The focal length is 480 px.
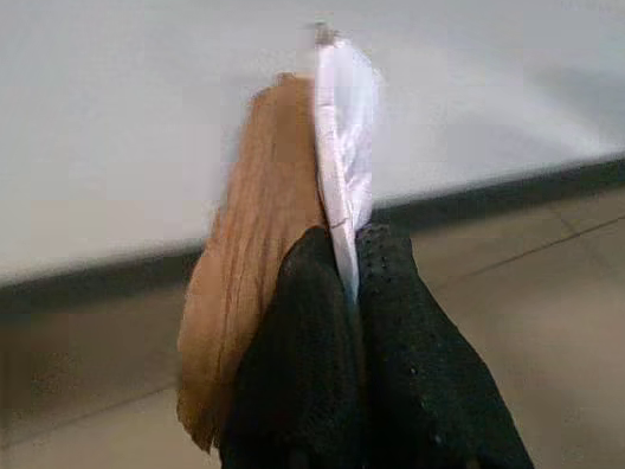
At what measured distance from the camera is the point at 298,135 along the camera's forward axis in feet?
0.361

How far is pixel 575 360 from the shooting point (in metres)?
0.845

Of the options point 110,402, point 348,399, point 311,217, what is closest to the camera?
point 348,399

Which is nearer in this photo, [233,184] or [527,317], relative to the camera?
[233,184]

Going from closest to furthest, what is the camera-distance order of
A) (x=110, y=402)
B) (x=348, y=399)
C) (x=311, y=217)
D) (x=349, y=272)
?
(x=348, y=399) < (x=349, y=272) < (x=311, y=217) < (x=110, y=402)

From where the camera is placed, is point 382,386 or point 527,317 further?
point 527,317

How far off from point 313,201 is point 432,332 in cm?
4.3

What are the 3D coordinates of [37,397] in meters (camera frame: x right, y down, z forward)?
(-0.474, 0.280, 0.823)

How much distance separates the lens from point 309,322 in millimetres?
67

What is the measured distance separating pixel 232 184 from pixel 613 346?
3.128 ft

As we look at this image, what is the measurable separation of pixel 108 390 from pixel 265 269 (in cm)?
85.0

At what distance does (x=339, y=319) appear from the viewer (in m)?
0.068

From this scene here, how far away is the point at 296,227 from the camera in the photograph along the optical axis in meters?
0.098

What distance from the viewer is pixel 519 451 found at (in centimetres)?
5.8

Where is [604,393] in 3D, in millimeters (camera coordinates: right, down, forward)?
(484, 264, 822)

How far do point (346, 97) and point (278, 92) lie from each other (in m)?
0.018

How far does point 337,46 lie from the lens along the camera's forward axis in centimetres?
10.8

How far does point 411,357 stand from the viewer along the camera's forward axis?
62 mm

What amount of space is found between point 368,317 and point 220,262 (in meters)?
0.036

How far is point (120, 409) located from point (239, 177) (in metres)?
0.834

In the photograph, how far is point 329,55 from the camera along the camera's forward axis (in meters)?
0.106

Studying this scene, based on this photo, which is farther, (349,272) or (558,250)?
(558,250)

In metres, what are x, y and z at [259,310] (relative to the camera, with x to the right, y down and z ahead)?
(-0.010, 0.014, 0.089)
